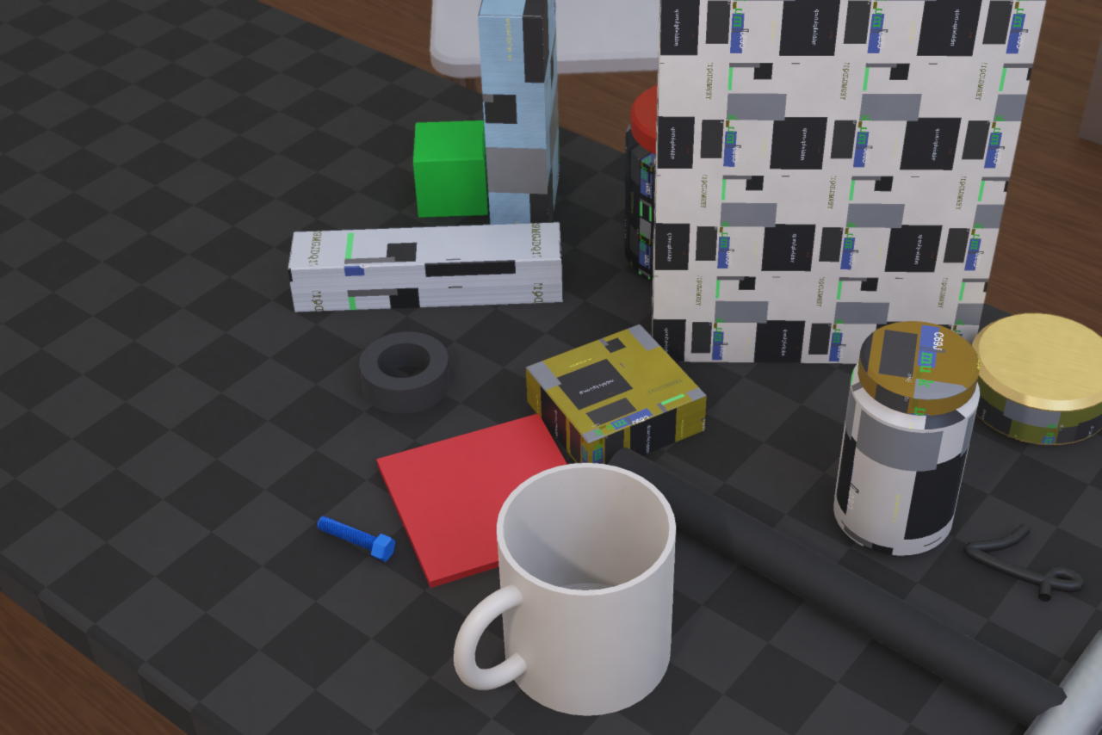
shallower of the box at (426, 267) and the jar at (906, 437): The jar.
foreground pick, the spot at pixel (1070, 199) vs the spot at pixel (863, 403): The spot at pixel (863, 403).
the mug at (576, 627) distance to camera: 28 inches.
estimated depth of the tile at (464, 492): 34 inches.
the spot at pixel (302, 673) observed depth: 31 inches.
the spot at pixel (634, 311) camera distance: 39 inches.
